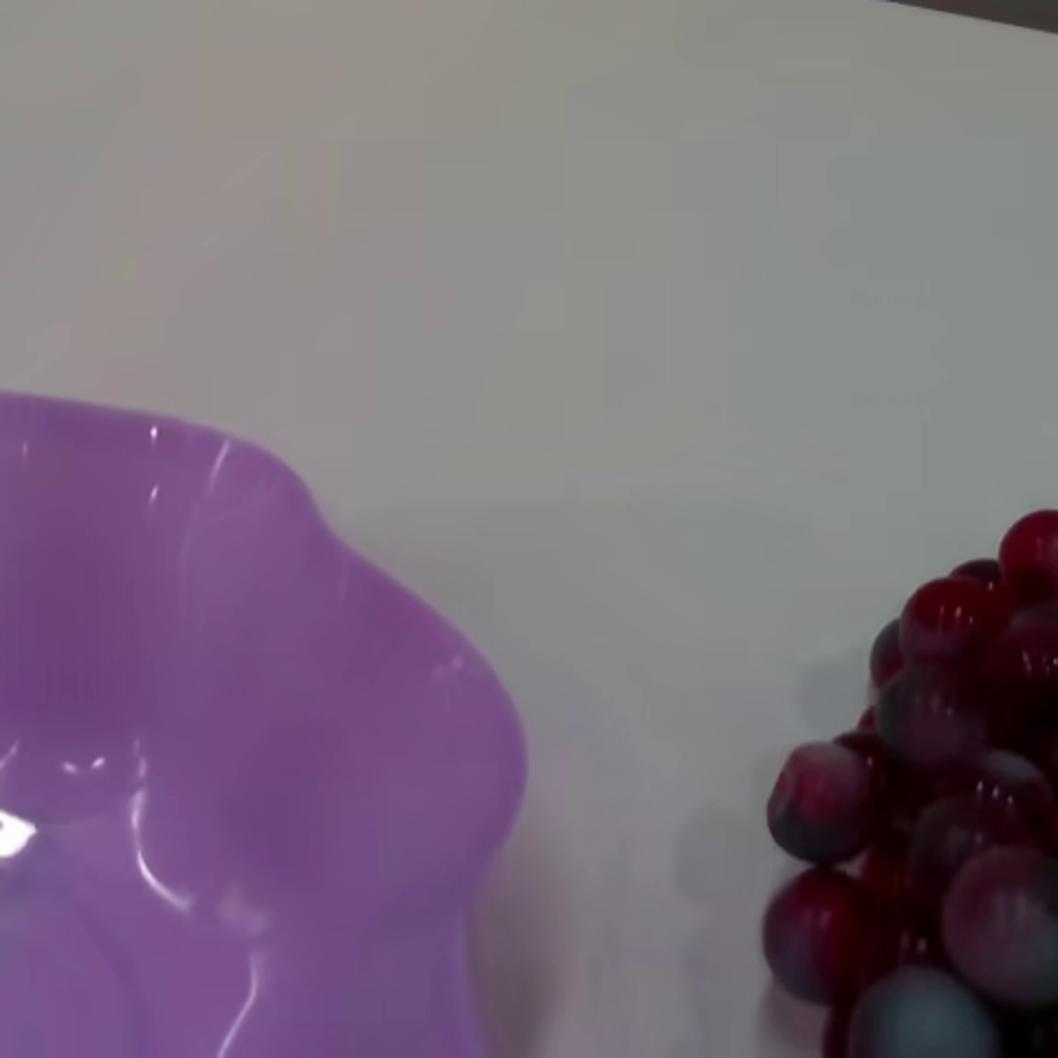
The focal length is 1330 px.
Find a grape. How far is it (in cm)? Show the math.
Location: (1017, 920)
Opposite edges: (1020, 849), (1020, 1006)
Apparent size = 1006 - 849 = 157 px
Actual size ≈ 2.0 cm
Depth = focal length × actual size / apparent size = 1330 × 2.0 / 157 = 16.9 cm
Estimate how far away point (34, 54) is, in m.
0.43
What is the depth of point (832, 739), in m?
0.26
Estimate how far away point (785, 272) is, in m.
0.36
